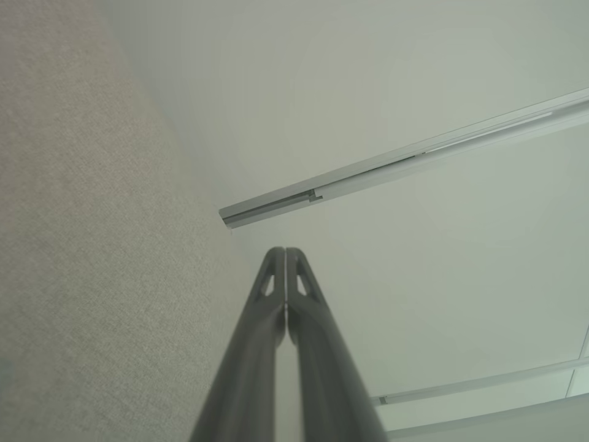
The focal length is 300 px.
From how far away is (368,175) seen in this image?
0.720 meters

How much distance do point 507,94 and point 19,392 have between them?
0.826 meters

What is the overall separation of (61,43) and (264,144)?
46.1cm

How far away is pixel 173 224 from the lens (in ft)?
0.970

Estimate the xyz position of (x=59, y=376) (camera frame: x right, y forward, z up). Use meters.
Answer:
(-0.124, 0.148, -0.081)

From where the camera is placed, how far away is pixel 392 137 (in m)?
0.672

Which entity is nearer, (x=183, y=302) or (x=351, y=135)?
(x=183, y=302)

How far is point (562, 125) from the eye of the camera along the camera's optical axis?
2.078ft

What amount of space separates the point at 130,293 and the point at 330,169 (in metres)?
0.564

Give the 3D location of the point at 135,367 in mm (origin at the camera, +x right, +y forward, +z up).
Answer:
(-108, 195, -99)

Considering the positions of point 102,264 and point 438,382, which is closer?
point 102,264

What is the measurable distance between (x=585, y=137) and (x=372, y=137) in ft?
1.546

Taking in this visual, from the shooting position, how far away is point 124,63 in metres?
0.318

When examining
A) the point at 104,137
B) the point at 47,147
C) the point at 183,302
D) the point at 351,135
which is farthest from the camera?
the point at 351,135

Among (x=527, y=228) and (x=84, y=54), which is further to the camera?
(x=527, y=228)

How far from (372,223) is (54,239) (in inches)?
27.80

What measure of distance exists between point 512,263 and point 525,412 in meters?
0.784

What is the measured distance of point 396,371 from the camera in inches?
43.83

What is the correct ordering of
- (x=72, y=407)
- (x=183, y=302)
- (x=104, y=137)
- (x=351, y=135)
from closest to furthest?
(x=72, y=407), (x=104, y=137), (x=183, y=302), (x=351, y=135)

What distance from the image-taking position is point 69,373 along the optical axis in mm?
152

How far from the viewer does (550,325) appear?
96.5 centimetres

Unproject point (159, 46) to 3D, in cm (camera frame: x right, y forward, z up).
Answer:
(-25.4, 56.8, 32.9)

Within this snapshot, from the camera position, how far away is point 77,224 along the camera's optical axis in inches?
7.40
